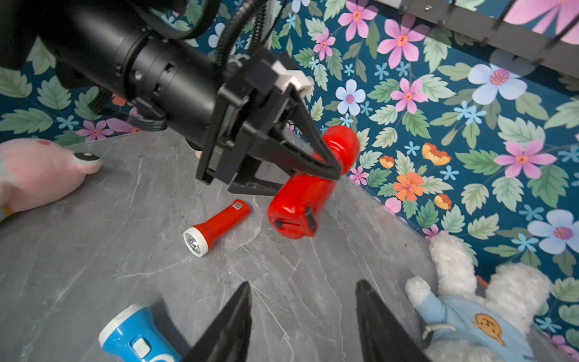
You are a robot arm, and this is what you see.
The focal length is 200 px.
**how far r the fingers from the red flashlight at x=202, y=235
[centimetres] Number only.**
28.0

